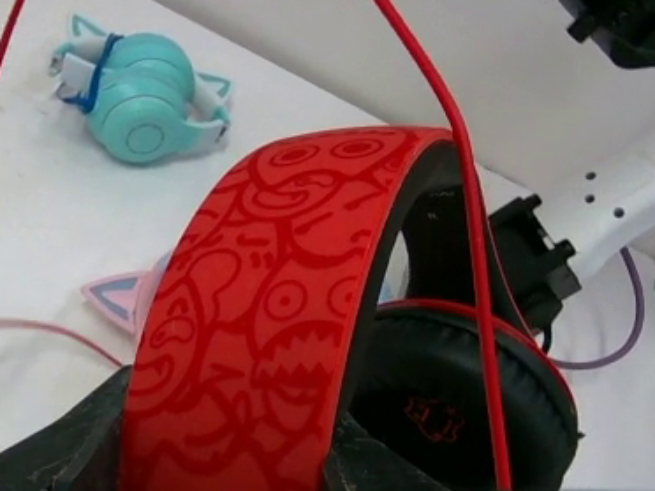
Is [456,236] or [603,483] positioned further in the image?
[603,483]

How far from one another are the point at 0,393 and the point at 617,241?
0.44 metres

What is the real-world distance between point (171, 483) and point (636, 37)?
11.72 inches

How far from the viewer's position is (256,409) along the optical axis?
3.92 inches

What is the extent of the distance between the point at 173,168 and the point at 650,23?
0.43 m

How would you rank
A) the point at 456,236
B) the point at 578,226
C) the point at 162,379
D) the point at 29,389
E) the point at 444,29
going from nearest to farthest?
the point at 162,379 < the point at 456,236 < the point at 29,389 < the point at 578,226 < the point at 444,29

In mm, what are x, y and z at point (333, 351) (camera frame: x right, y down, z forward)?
(1, 15, 99)

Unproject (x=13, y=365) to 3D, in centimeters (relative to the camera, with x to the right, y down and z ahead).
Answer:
(-21.4, 8.1, 44.5)

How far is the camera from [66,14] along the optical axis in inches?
28.96

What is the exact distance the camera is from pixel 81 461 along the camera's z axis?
0.276ft

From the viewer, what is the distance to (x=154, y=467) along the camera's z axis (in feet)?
0.33

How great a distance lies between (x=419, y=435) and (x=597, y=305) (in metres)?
0.61

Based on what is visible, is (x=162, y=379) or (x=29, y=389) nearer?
(x=162, y=379)

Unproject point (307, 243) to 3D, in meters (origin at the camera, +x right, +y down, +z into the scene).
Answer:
(-0.003, 0.000, 0.113)

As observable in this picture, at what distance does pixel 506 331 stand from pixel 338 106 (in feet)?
2.11

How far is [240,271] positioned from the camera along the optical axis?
0.370 feet

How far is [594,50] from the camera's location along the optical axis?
0.75 m

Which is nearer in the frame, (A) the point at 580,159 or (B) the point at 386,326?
(B) the point at 386,326

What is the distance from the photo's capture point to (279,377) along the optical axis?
100 mm

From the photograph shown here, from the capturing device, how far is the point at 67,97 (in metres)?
0.59

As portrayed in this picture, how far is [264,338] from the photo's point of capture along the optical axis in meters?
0.10

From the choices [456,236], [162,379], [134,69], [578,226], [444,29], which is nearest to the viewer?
[162,379]
